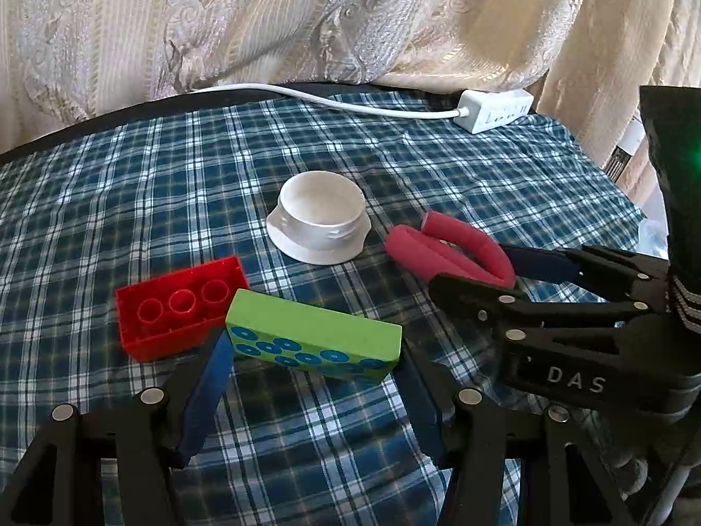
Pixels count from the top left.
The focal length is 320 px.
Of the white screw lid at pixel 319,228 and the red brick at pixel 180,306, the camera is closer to the red brick.
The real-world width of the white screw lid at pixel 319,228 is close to 6 cm.
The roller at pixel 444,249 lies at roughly 17 cm from the camera.
